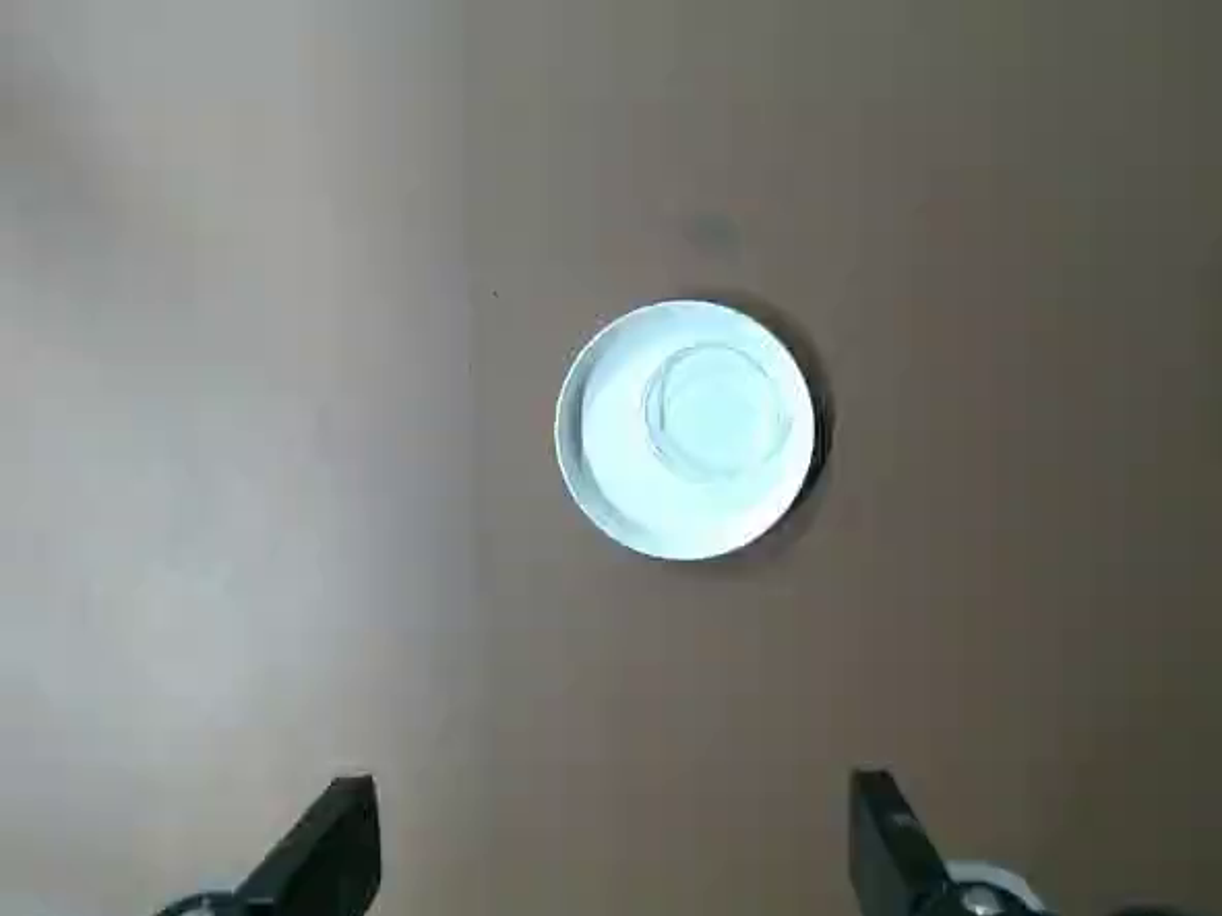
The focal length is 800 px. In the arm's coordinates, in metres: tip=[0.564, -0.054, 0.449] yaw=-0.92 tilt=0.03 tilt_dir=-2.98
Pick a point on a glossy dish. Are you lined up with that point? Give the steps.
Glossy dish: at (685, 431)
Going straight down, the gripper lands at: (663, 489)
Error right in the image ≈ 0.017 m
Error up in the image ≈ 0.041 m
Image right, in the arm's axes = (cos(yaw), sin(yaw)) = (cos(-0.92), sin(-0.92)) = (0.606, -0.796)
Image up, in the arm's axes = (-sin(yaw), cos(yaw)) = (0.796, 0.606)
Move = error right * image right + error up * image up = 0.017 * (0.606, -0.796) + 0.041 * (0.796, 0.606) = (0.043, 0.011) m
Goal = tip + move = (0.564, -0.054) + (0.043, 0.011) = (0.607, -0.043) m
Distance to move = sqrt(0.043^2 + 0.011^2) = 0.044 m
Lined up (within 0.02 m)? 0.044 >= 0.02, so no
